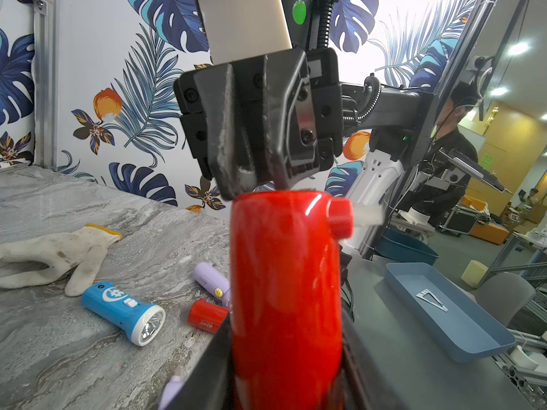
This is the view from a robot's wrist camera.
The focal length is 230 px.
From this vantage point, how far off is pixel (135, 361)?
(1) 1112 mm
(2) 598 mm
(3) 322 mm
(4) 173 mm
(3) 322 mm
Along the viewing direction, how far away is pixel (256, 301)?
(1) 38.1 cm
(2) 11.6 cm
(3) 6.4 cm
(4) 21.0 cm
(3) 6.4 cm
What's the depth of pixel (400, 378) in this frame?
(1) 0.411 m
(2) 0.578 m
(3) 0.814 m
(1) 0.411 m
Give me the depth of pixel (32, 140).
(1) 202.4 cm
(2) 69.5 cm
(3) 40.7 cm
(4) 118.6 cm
(2) 69.5 cm
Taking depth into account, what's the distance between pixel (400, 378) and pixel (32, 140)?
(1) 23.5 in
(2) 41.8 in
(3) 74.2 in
(2) 41.8 in
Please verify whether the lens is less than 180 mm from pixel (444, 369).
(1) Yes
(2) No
(2) No
